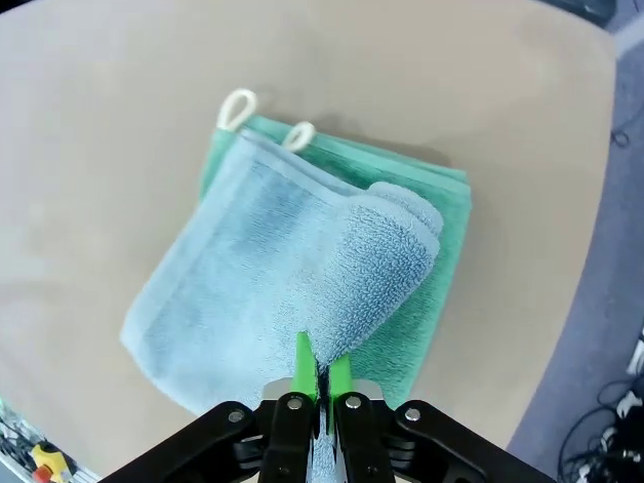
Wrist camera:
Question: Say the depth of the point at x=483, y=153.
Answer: Approx. 0.226 m

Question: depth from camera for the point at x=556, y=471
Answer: Approx. 1.075 m

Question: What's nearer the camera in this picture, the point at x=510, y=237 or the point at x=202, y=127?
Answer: The point at x=510, y=237

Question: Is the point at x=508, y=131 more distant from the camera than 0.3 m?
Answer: Nope

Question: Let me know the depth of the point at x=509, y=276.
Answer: Approx. 0.232 m

